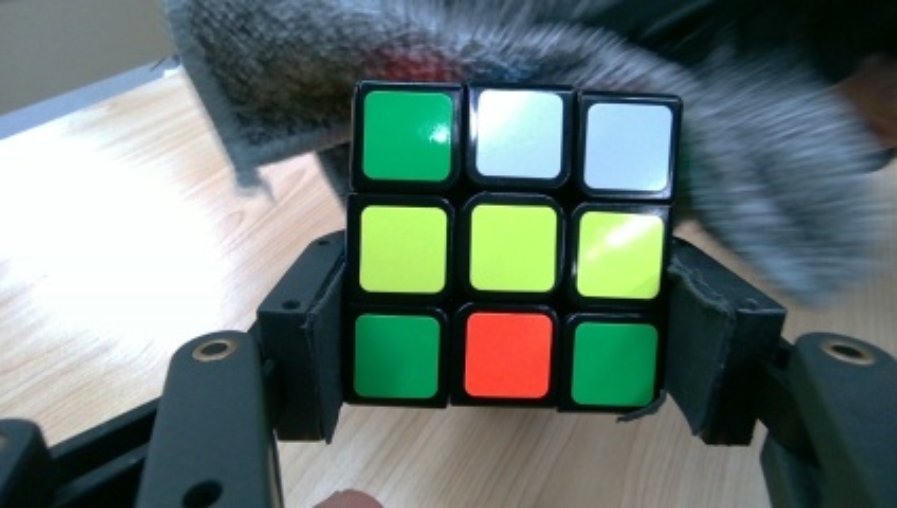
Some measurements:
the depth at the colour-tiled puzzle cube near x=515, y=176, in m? 0.082
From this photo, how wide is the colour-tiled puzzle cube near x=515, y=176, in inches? 2.3
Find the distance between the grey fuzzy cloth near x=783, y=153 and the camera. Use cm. 10.6
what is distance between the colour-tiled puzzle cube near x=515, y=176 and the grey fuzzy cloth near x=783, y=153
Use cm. 7.1
